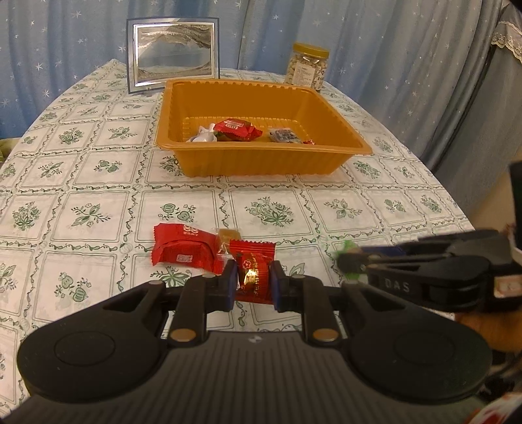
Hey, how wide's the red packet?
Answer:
1.3 inches
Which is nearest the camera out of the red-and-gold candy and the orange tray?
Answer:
the red-and-gold candy
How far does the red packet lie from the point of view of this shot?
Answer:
7.5 inches
